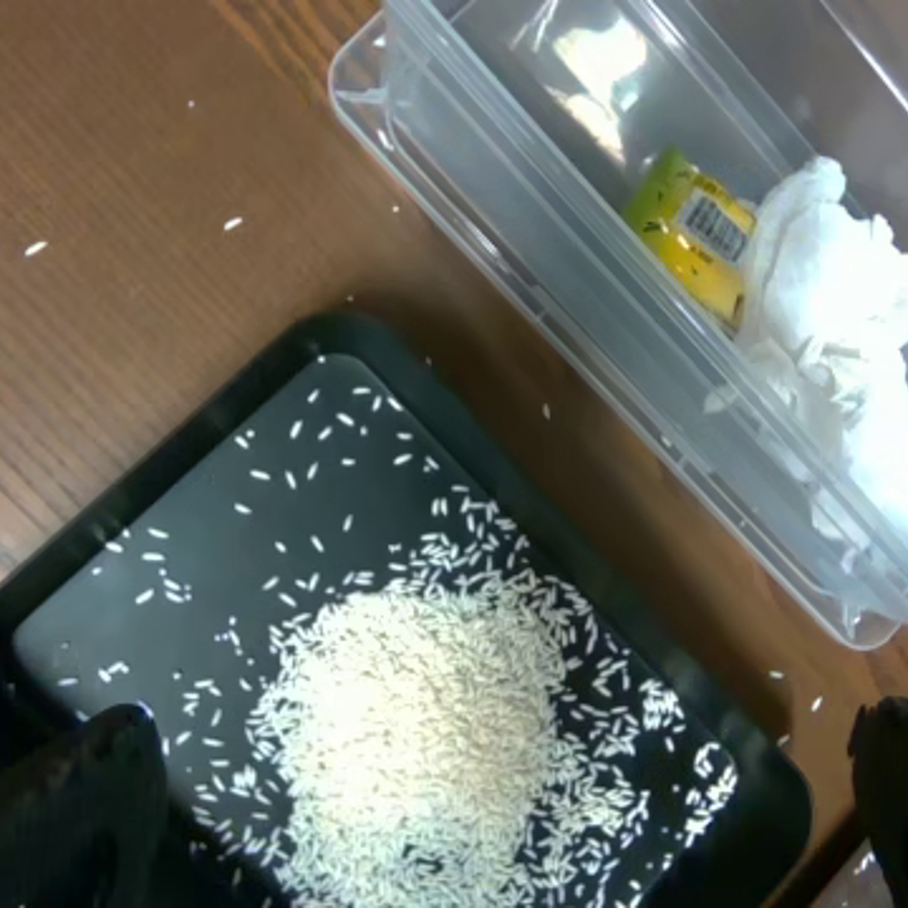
Prompt: My fingers vs the black tray @ (34, 639): how far apart, left to right? Use mm. A rough figure will do. Just the number. Use signs: + is right.
Response: -160

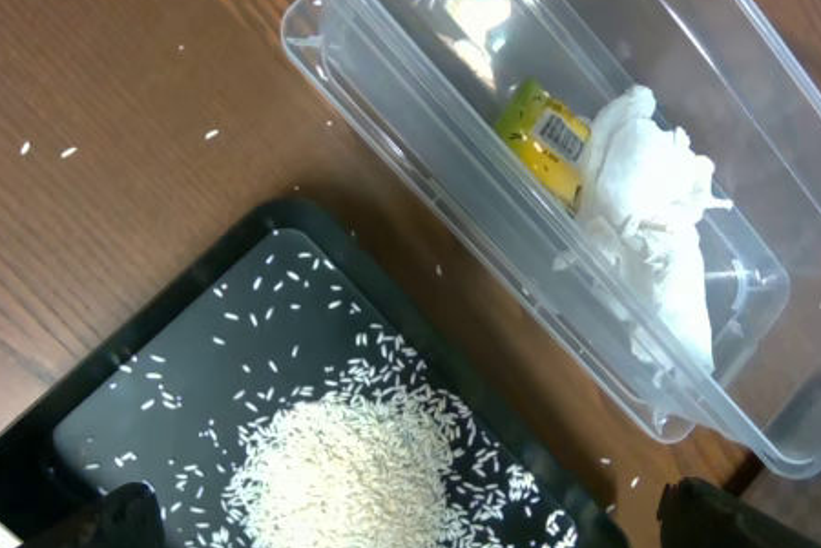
Prompt: My fingers vs the black tray @ (35, 481): how far apart, left to right? Use mm. A rough figure will do. Just the number. Positive means right.
Response: -169

